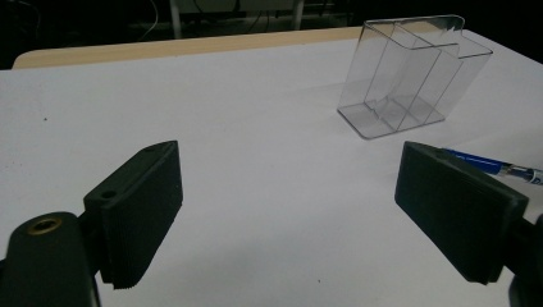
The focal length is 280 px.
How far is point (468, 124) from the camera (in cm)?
33.7
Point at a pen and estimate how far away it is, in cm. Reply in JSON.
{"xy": [492, 166], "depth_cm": 21.4}
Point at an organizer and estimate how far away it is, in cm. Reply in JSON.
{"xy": [418, 63], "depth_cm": 23.8}
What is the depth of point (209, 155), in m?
0.258
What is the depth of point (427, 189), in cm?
9.0
